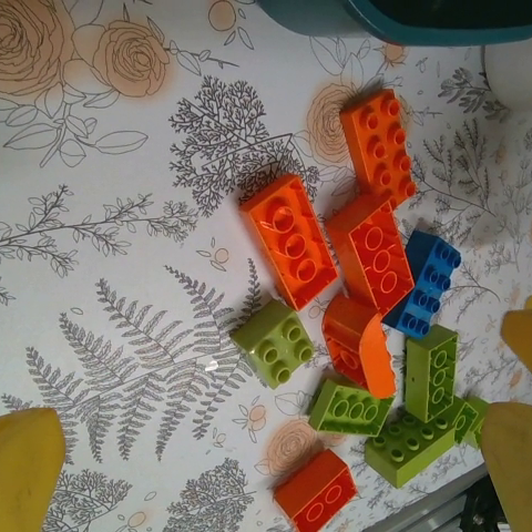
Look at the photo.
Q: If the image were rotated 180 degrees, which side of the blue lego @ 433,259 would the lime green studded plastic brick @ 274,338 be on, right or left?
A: right
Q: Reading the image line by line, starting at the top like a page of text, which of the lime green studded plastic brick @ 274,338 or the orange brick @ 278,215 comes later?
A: the lime green studded plastic brick
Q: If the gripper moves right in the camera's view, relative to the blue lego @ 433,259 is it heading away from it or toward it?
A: toward it
